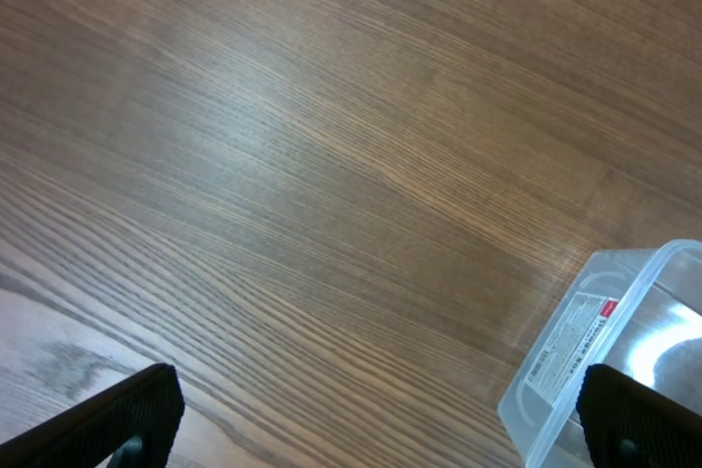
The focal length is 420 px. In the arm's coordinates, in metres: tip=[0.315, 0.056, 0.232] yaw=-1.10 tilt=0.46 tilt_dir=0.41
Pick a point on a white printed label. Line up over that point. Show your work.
White printed label: at (589, 310)
Spot straight below the gripper: (372, 278)
Error right in the picture ≈ 0.150 m
Error up in the picture ≈ -0.014 m
Picture right, in the arm's axes = (cos(yaw), sin(yaw)) = (cos(-1.10), sin(-1.10)) = (0.454, -0.891)
Picture up, in the arm's axes = (-sin(yaw), cos(yaw)) = (0.891, 0.454)
Move = error right × picture right + error up × picture up = 0.150 × (0.454, -0.891) + (-0.014) × (0.891, 0.454) = (0.056, -0.140) m
Target = tip + move = (0.315, 0.056) + (0.056, -0.140) = (0.371, -0.084) m
Length of the move = √(0.056² + (-0.140)²) = 0.151 m
Lined up before the move (within 0.02 m)? 0.151 ≥ 0.02, so no
